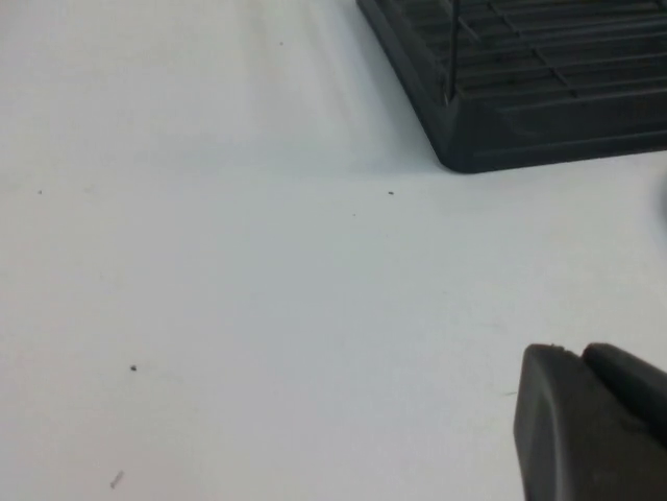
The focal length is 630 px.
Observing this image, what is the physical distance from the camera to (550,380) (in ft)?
0.317

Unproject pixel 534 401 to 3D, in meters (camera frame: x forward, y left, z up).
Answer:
(0.104, -0.032, -0.024)

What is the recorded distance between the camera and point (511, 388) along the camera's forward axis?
279 mm

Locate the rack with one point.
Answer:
(521, 116)

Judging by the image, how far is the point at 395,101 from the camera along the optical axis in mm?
471

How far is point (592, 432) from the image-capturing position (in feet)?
0.264

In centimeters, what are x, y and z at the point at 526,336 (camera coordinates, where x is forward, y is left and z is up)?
(30.2, -9.1, -3.8)

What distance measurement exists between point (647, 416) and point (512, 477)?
0.176 m

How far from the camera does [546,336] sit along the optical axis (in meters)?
0.303

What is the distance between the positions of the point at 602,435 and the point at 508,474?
7.23 inches

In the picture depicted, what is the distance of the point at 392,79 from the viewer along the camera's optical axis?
1.628 feet

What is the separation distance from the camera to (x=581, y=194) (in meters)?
0.383

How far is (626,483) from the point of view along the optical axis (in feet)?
0.218
